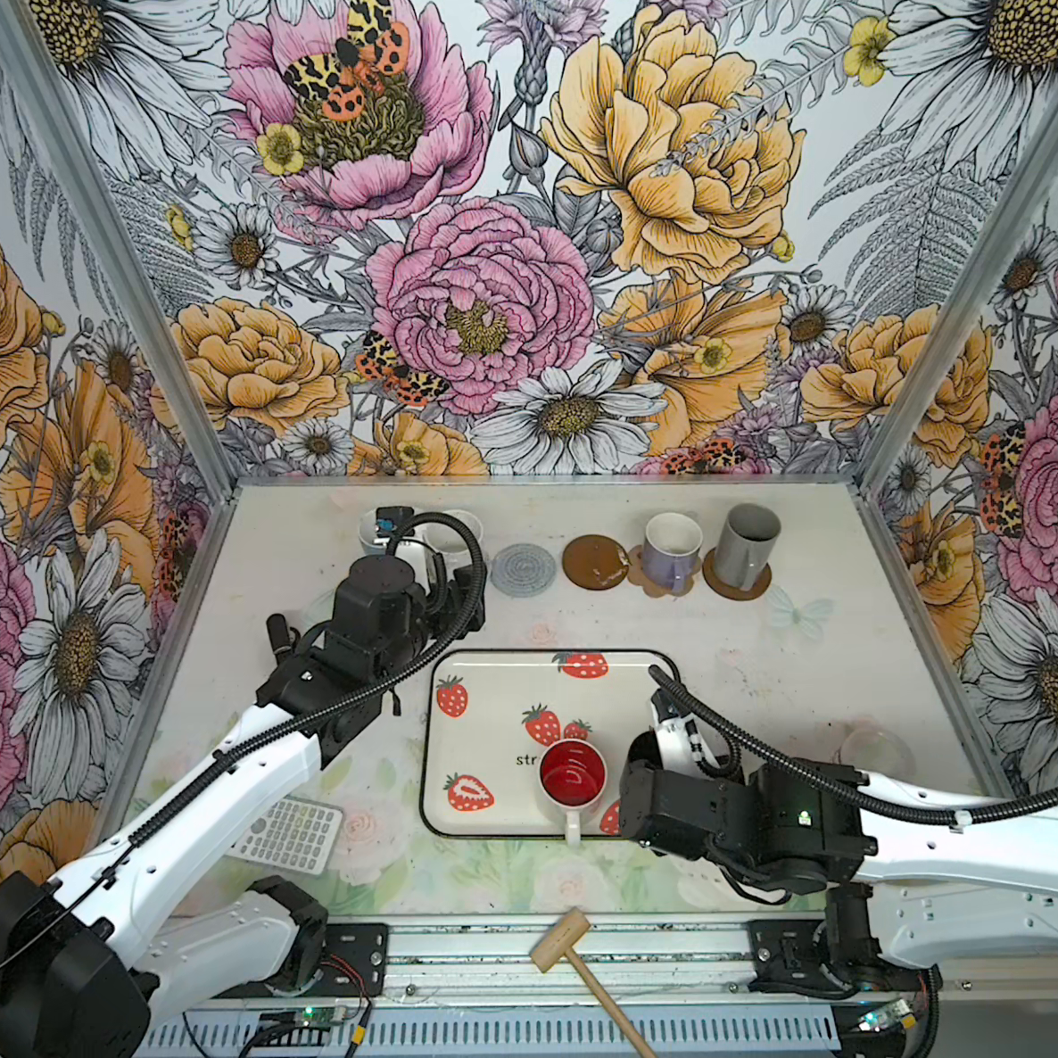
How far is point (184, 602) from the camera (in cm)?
113.3
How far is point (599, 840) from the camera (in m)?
0.83
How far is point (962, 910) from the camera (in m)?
0.57
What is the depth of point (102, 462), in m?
0.93
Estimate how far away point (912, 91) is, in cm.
81.9
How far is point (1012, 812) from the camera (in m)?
0.44
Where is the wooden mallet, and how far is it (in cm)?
(561, 940), 75.0 cm
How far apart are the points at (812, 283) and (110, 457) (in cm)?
104.2
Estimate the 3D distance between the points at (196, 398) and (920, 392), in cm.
120.2
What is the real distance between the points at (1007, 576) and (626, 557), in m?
0.54
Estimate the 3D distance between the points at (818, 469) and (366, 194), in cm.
92.3
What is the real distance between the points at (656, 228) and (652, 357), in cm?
20.5
